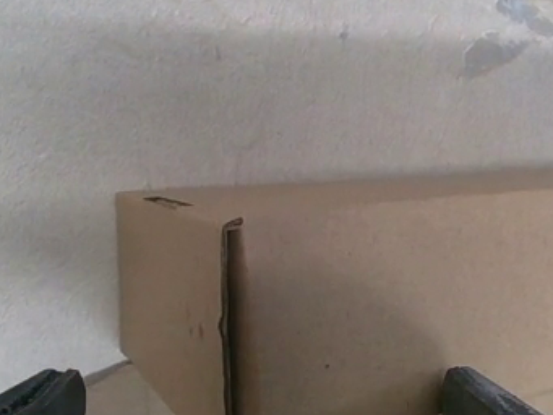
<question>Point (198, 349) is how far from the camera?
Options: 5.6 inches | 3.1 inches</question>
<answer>5.6 inches</answer>
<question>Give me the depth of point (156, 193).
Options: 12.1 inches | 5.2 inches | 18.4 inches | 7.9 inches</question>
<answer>7.9 inches</answer>
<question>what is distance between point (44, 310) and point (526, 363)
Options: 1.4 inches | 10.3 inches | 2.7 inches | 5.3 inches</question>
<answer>5.3 inches</answer>
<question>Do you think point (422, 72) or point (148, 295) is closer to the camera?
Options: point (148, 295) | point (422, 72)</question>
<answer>point (148, 295)</answer>
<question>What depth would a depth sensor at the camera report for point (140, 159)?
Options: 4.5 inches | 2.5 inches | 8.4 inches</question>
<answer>8.4 inches</answer>
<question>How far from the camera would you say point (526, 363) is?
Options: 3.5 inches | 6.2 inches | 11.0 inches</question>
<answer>6.2 inches</answer>
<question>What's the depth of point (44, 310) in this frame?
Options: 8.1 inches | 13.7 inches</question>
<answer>8.1 inches</answer>
